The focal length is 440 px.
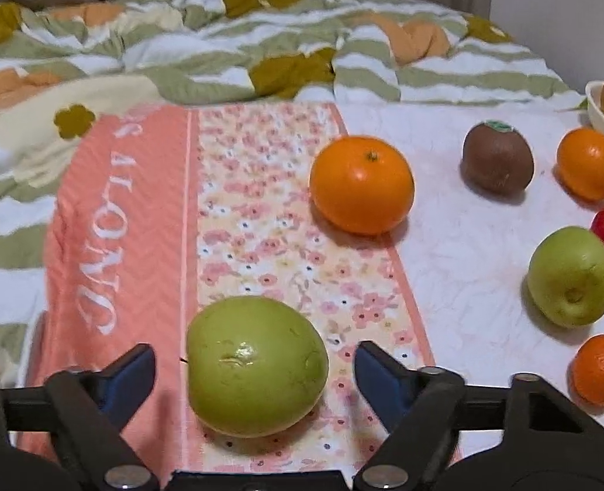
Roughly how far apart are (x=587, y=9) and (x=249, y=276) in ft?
4.032

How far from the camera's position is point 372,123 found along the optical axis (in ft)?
1.088

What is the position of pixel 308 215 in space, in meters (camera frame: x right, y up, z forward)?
(0.004, 0.017, 0.256)

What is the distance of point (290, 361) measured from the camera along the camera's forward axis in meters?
0.147

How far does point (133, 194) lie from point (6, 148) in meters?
0.464

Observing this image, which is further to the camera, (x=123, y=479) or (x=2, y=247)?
(x=2, y=247)

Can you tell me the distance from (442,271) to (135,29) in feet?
2.747

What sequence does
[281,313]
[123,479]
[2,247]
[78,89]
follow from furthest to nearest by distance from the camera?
[78,89] → [2,247] → [281,313] → [123,479]

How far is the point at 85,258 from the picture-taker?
210 millimetres

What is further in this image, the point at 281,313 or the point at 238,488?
the point at 281,313

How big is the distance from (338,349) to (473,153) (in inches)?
6.47

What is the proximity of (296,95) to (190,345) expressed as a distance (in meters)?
0.581

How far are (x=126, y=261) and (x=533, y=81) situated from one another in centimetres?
95.7

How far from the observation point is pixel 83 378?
0.099m

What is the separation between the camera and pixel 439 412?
8.6cm

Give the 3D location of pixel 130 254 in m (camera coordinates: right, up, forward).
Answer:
(-0.092, -0.005, 0.224)

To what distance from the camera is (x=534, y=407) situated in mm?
89

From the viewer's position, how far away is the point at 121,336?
0.193 m

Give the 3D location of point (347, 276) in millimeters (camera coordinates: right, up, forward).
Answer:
(24, -16, 228)

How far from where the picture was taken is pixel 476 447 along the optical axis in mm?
164

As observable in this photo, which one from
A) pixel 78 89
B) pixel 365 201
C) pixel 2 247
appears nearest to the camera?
pixel 365 201

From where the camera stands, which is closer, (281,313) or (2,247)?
(281,313)

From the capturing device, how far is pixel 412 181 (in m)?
0.237
